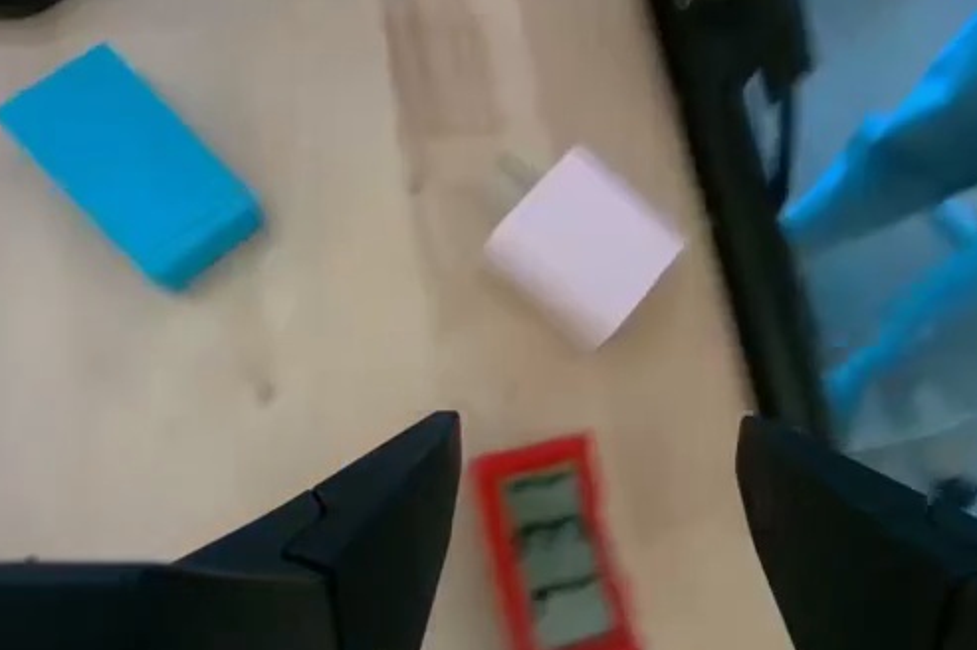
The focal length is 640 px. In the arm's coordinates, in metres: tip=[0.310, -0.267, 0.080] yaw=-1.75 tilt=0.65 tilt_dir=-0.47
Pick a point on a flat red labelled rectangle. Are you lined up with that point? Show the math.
Flat red labelled rectangle: at (551, 559)
Spot straight below the gripper: (519, 467)
Gap right in the image ≈ 0.008 m
Gap up in the image ≈ -0.024 m
Image right, in the arm's axes = (cos(yaw), sin(yaw)) = (cos(-1.75), sin(-1.75)) = (-0.178, -0.984)
Image up, in the arm's axes = (-sin(yaw), cos(yaw)) = (0.984, -0.178)
Move = gap right * image right + gap up * image up = 0.008 * (-0.178, -0.984) + (-0.024) * (0.984, -0.178) = (-0.025, -0.004) m
Target = tip + move = (0.310, -0.267) + (-0.025, -0.004) = (0.285, -0.271) m
Distance to move = sqrt((-0.025)^2 + (-0.004)^2) = 0.025 m
Lined up (within 0.02 m)? 0.025 >= 0.02, so no
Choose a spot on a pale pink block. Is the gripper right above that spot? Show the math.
Pale pink block: at (579, 244)
Spot straight below the gripper: (519, 467)
Gap right in the image ≈ 0.013 m
Gap up in the image ≈ 0.060 m
Image right, in the arm's axes = (cos(yaw), sin(yaw)) = (cos(-1.75), sin(-1.75)) = (-0.178, -0.984)
Image up, in the arm's axes = (-sin(yaw), cos(yaw)) = (0.984, -0.178)
Move = gap right * image right + gap up * image up = 0.013 * (-0.178, -0.984) + 0.060 * (0.984, -0.178) = (0.057, -0.023) m
Target = tip + move = (0.310, -0.267) + (0.057, -0.023) = (0.367, -0.290) m
Distance to move = sqrt(0.057^2 + (-0.023)^2) = 0.061 m
Lined up (within 0.02 m)? 0.061 >= 0.02, so no
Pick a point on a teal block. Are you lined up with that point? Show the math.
Teal block: at (131, 161)
Spot straight below the gripper: (519, 467)
Gap right in the image ≈ -0.107 m
Gap up in the image ≈ 0.077 m
Image right, in the arm's axes = (cos(yaw), sin(yaw)) = (cos(-1.75), sin(-1.75)) = (-0.178, -0.984)
Image up, in the arm's axes = (-sin(yaw), cos(yaw)) = (0.984, -0.178)
Move = gap right * image right + gap up * image up = -0.107 * (-0.178, -0.984) + 0.077 * (0.984, -0.178) = (0.095, 0.092) m
Target = tip + move = (0.310, -0.267) + (0.095, 0.092) = (0.405, -0.175) m
Distance to move = sqrt(0.095^2 + 0.092^2) = 0.132 m
Lined up (within 0.02 m)? 0.132 >= 0.02, so no
